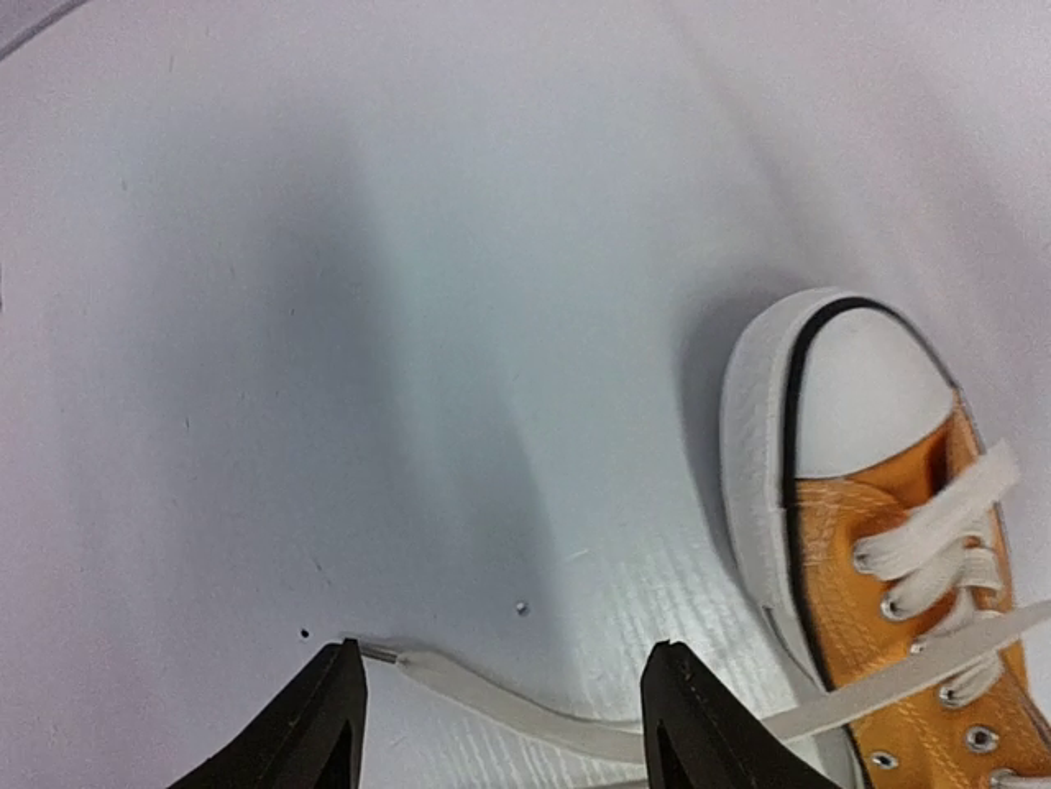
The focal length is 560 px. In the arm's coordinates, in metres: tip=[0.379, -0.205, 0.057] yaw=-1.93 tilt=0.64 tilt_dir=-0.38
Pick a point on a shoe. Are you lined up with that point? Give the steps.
Shoe: at (862, 485)
Spot straight below the gripper: (510, 606)
Offset right in the picture ≈ 0.082 m
Offset up in the picture ≈ 0.032 m
Picture right, in the arm's axes = (cos(yaw), sin(yaw)) = (cos(-1.93), sin(-1.93)) = (-0.352, -0.936)
Picture up, in the arm's axes = (-sin(yaw), cos(yaw)) = (0.936, -0.352)
Move = offset right × picture right + offset up × picture up = 0.082 × (-0.352, -0.936) + 0.032 × (0.936, -0.352) = (0.001, -0.088) m
Goal = tip + move = (0.379, -0.205) + (0.001, -0.088) = (0.380, -0.293) m
Distance to move = √(0.001² + (-0.088)²) = 0.088 m
Lined up (within 0.02 m)? 0.088 ≥ 0.02, so no
